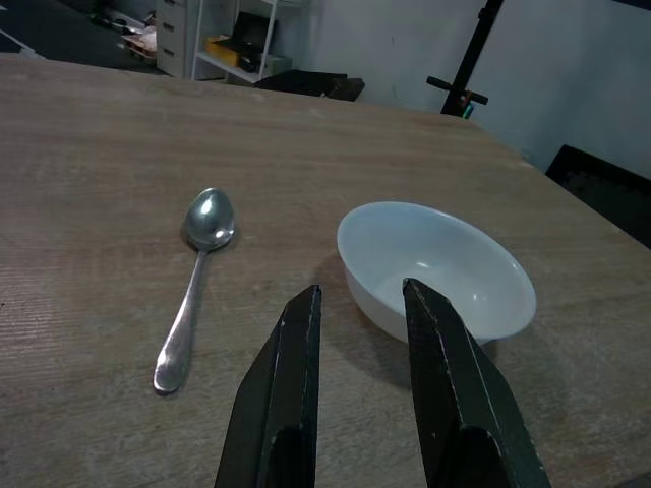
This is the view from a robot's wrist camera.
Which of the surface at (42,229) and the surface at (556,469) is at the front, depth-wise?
Out of the surface at (42,229) and the surface at (556,469), closest to the camera is the surface at (556,469).
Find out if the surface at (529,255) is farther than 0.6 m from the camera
No.
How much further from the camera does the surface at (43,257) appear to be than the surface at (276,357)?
The distance from the camera to the surface at (43,257) exceeds that to the surface at (276,357) by 0.177 m.
